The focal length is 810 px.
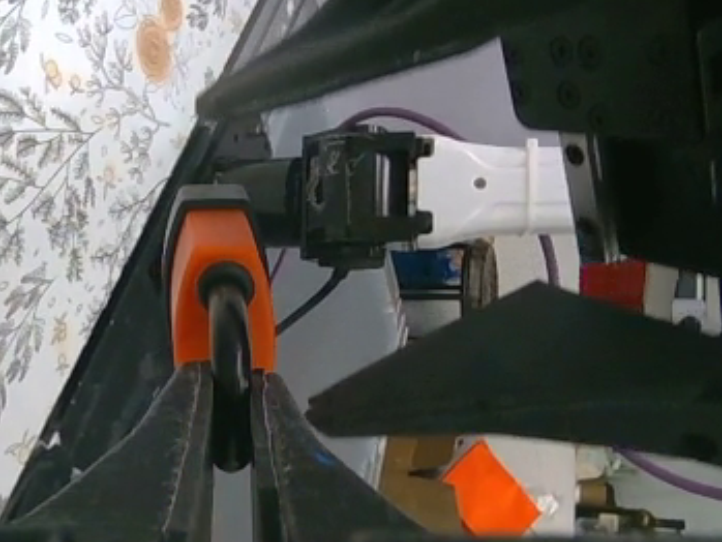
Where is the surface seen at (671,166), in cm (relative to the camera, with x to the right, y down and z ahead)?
(7.0, -2.4, 19.8)

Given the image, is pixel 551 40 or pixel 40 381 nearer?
pixel 551 40

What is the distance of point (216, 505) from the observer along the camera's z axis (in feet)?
1.860

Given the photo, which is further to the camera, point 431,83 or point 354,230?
point 431,83

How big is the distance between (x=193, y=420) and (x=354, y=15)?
91 mm

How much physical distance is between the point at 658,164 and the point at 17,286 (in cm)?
28.3

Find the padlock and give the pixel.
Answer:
(216, 280)

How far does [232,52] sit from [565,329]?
18.49 inches

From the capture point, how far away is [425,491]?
2206mm

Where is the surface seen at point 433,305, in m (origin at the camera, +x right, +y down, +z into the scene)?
(0.229, 0.113, 2.725)

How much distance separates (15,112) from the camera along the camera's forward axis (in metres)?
0.364

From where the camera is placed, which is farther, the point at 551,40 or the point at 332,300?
the point at 332,300

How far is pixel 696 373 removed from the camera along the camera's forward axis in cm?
17.4

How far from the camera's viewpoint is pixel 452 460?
225.1cm

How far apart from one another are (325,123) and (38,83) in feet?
1.448

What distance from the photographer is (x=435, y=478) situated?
87.52 inches

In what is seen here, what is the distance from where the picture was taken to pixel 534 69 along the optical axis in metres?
0.195

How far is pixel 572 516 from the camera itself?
2547 millimetres
